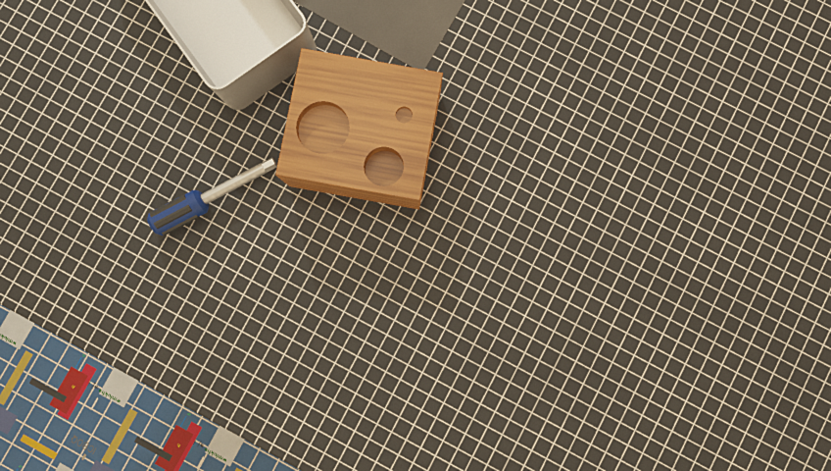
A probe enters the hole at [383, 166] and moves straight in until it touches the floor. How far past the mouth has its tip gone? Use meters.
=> 0.013 metres
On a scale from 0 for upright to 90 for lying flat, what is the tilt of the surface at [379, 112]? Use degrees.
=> 90°
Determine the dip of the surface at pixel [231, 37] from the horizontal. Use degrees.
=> 0°
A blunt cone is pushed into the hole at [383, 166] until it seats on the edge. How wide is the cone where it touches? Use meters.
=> 0.030 metres
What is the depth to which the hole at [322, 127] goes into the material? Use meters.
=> 0.009 metres
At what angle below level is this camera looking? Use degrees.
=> 85°
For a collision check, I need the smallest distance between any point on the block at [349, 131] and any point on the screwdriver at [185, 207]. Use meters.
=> 0.010 metres
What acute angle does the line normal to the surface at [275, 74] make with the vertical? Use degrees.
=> 90°
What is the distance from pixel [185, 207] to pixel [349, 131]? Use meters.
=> 0.146 metres
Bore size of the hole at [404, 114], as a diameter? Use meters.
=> 0.013 metres
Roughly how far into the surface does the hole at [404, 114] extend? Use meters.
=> 0.004 metres
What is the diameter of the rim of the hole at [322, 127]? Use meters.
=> 0.041 metres
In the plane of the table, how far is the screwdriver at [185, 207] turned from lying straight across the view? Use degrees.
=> 28°
